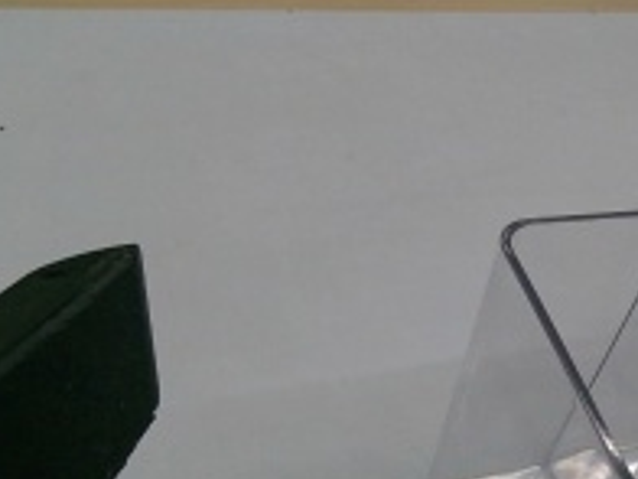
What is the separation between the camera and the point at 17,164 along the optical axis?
294mm

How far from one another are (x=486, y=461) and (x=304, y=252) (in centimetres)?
13.3

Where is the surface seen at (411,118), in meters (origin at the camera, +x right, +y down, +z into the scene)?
(0.045, -0.057, 0.336)

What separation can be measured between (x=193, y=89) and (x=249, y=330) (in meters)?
0.145

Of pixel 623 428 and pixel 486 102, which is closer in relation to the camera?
pixel 623 428

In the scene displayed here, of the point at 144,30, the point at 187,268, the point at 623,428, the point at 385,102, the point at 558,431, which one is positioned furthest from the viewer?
the point at 144,30

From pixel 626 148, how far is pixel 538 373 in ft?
0.829

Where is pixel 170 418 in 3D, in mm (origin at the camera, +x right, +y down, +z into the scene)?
(-42, 52, 214)

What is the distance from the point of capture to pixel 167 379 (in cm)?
22.4

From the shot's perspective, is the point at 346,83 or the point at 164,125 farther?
the point at 346,83

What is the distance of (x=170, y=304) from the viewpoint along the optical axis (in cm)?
24.6

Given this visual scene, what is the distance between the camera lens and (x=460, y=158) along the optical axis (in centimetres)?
31.6

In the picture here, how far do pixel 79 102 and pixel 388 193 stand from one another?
0.455ft

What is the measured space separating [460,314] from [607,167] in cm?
12.6

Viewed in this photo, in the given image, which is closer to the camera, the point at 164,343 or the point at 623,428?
the point at 623,428

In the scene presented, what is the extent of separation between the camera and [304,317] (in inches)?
9.61

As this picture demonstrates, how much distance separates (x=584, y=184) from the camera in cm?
30.9

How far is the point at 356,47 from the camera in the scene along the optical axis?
0.382 metres

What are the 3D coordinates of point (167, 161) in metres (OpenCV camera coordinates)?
(-0.059, -0.031, 0.301)

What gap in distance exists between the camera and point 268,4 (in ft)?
1.469

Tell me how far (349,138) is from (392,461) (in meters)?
0.160

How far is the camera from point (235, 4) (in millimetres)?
444

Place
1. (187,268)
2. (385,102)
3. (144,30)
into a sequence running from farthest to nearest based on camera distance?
(144,30) → (385,102) → (187,268)
